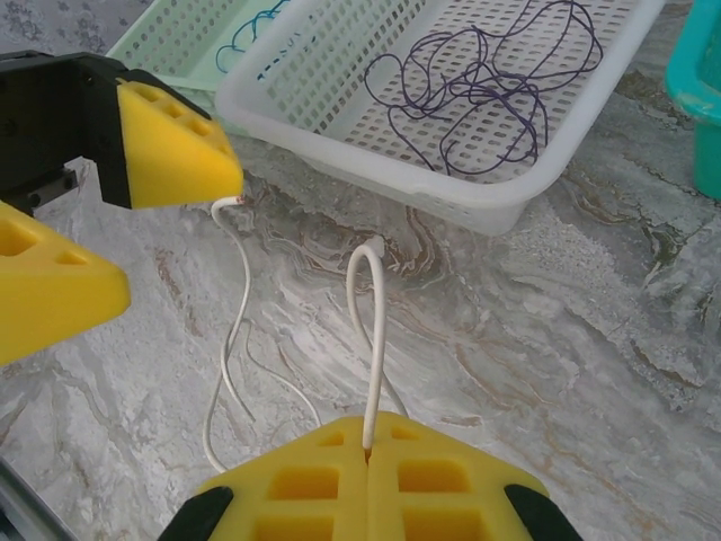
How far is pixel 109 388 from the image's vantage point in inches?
14.62

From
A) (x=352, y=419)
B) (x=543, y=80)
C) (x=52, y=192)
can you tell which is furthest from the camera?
(x=543, y=80)

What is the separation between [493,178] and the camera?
33.8 centimetres

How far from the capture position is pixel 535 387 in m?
0.268

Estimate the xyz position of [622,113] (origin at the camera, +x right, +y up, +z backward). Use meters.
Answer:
(0.202, 0.122, -0.337)

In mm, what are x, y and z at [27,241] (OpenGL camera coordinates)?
(-88, 8, -114)

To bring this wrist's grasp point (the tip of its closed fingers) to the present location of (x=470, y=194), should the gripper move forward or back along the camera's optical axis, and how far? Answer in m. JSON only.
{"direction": "forward", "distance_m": 0.128}

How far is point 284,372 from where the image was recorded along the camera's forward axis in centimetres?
32.7

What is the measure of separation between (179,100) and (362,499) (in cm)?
19.2

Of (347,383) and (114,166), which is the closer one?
(114,166)

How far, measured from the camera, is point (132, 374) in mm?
370

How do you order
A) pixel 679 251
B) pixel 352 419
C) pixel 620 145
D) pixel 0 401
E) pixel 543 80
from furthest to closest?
pixel 0 401 → pixel 543 80 → pixel 620 145 → pixel 679 251 → pixel 352 419

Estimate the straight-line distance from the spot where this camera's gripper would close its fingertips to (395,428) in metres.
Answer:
0.012

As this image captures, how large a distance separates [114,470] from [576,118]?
39.3cm

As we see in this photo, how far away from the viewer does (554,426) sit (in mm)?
255

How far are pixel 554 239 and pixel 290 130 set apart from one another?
196 millimetres

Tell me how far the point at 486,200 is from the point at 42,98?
0.195 m

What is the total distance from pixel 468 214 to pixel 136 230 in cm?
34.9

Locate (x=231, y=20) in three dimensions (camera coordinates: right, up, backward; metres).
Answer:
(-0.176, 0.337, -0.588)

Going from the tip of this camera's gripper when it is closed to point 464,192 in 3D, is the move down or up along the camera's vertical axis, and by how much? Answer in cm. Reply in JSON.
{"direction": "up", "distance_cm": 7.5}

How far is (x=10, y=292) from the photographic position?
0.103 metres

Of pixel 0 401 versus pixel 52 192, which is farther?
pixel 0 401

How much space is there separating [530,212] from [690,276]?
0.107 metres

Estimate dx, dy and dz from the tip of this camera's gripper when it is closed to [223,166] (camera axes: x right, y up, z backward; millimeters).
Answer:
(-60, 80, -94)

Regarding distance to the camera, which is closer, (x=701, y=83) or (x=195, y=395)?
(x=701, y=83)

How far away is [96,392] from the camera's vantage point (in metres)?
0.374

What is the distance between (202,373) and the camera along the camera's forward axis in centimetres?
34.9
